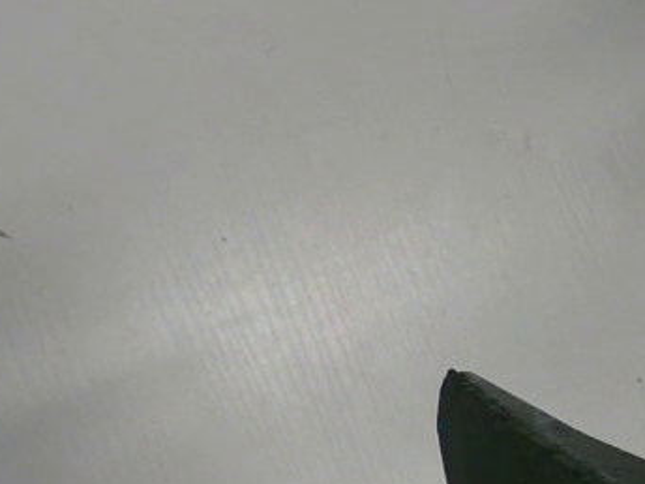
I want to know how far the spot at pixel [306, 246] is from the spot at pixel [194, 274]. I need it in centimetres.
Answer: 4.9 centimetres
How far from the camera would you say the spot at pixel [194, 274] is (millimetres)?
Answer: 334 millimetres
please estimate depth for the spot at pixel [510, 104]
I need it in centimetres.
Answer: 37.1 centimetres
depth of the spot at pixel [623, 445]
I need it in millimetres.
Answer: 368 millimetres
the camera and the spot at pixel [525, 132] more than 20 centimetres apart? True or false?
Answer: True
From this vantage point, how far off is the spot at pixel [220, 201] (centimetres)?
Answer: 34.0 centimetres
